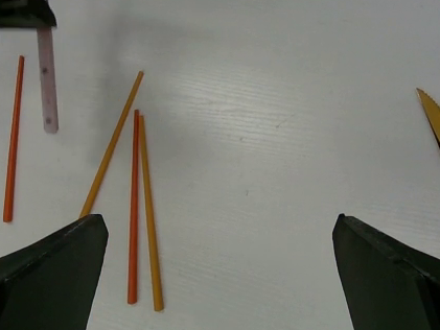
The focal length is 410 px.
<question>how far between the table at 304,95 and the orange chopsticks at 134,210
Give it in metres. A rough figure will do. Reply in plain English.</question>
<answer>The straight-line distance between the table at 304,95 and the orange chopsticks at 134,210 is 0.19 metres.</answer>
<question>How far into the scene is the surface at 294,20, counting from the camera (metres)? A rough figure will do. Reply in plain English.</question>
<answer>The camera is separated from the surface at 294,20 by 0.40 metres.</answer>
<question>From the surface at 244,30, how far is the surface at 198,101 (metres)? A rough figure will do. Reply in plain English.</question>
<answer>The actual distance between the surface at 244,30 and the surface at 198,101 is close to 0.08 metres.</answer>
<question>Using depth, how far is the surface at 294,20 from the surface at 186,197 (metres)? A rough figure will do. Reply in plain English.</question>
<answer>The real-world distance between the surface at 294,20 and the surface at 186,197 is approximately 0.20 metres.</answer>
